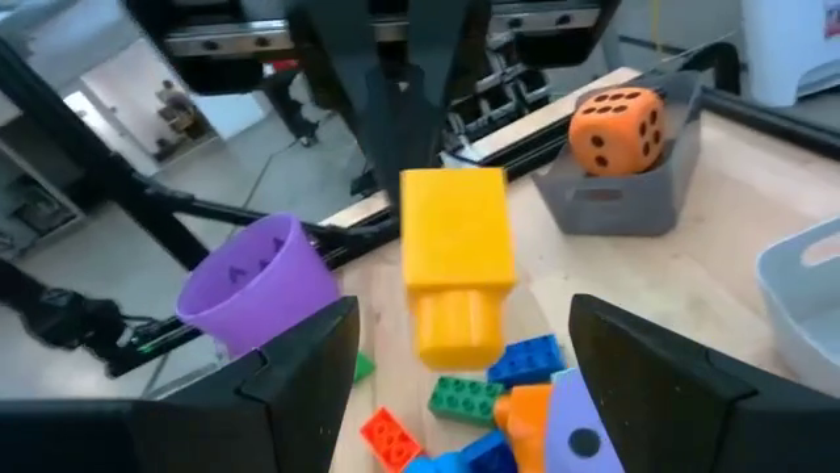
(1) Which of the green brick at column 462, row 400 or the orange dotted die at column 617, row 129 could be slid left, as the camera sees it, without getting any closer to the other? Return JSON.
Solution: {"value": "the green brick"}
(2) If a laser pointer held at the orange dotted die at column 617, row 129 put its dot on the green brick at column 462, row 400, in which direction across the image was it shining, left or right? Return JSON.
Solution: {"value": "left"}
